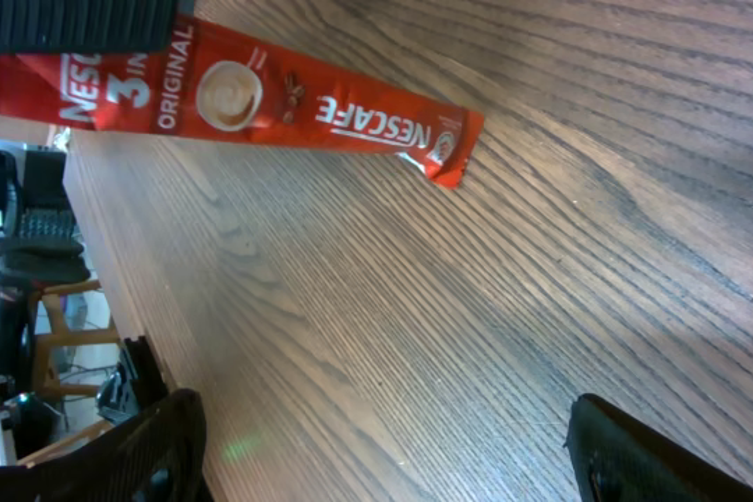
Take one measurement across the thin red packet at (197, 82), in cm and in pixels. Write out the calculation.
Real size ≈ 14.6 cm
Opposite edges: (24, 54), (481, 128)
Size in the image = sqrt((481 - 24)^2 + (128 - 54)^2) = 463 px
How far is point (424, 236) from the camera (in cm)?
20.8
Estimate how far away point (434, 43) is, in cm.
20.3
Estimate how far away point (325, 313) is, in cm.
25.8
